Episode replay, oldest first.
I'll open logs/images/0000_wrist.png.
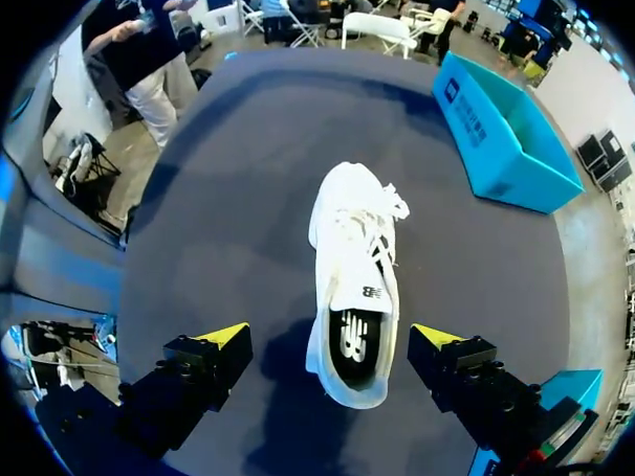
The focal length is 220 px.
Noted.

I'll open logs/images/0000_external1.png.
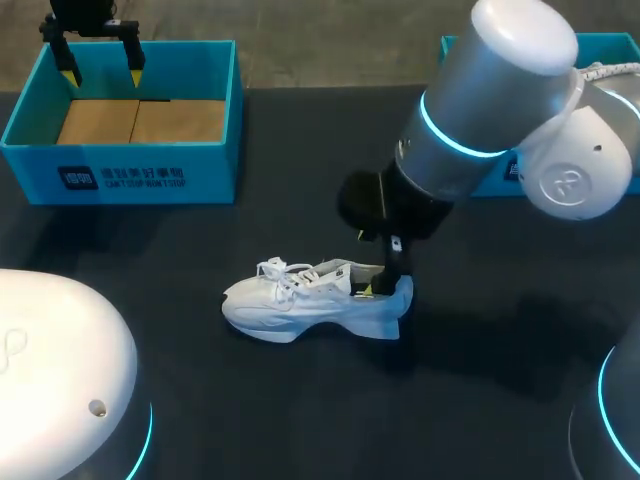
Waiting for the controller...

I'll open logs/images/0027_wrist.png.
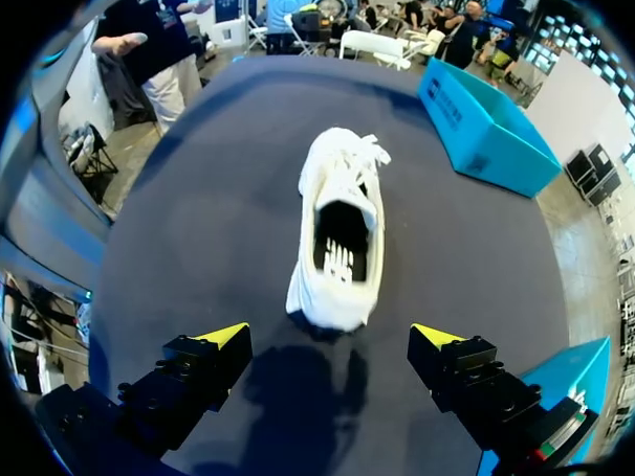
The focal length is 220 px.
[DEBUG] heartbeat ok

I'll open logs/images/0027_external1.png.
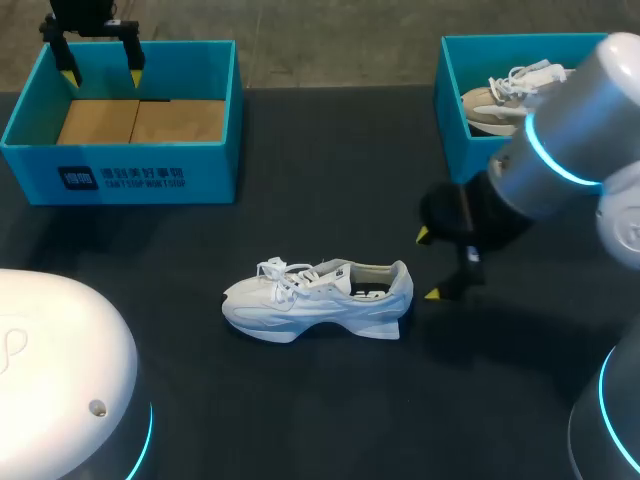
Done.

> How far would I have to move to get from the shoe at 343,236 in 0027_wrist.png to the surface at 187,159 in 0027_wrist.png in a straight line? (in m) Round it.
0.33 m.
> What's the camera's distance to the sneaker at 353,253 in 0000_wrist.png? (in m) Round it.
0.19 m.
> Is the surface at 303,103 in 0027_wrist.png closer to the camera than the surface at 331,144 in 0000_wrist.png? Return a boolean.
False
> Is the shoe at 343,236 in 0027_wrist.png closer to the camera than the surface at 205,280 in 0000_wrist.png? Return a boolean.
True
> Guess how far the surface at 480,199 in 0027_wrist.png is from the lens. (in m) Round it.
0.34 m.
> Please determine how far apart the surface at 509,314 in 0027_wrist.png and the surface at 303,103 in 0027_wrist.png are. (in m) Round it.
0.59 m.
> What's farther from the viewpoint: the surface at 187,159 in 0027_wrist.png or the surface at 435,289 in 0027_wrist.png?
The surface at 187,159 in 0027_wrist.png.
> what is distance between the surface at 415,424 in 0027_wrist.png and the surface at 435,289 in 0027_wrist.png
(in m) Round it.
0.19 m.
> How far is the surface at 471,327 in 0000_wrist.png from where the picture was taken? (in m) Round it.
0.25 m.
